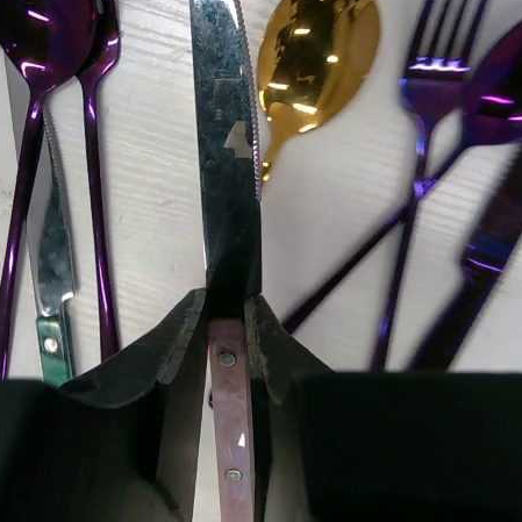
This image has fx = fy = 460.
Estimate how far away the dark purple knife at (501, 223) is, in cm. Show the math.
Real span: about 1.9 cm
Endpoints: (482, 212), (521, 234)
Span in pixels = sqrt((521 - 482)^2 + (234 - 212)^2) = 45 px
Depth = focal length * real span / span in pixels = 460 * 1.9 / 45 = 19.4 cm
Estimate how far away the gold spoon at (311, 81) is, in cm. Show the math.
Real span: about 3.5 cm
Endpoints: (259, 55), (349, 100)
Span in pixels = sqrt((349 - 259)^2 + (100 - 55)^2) = 101 px
Depth = focal length * real span / span in pixels = 460 * 3.5 / 101 = 15.9 cm
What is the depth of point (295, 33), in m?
0.148
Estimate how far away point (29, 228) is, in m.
0.188
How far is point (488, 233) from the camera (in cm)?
18.1
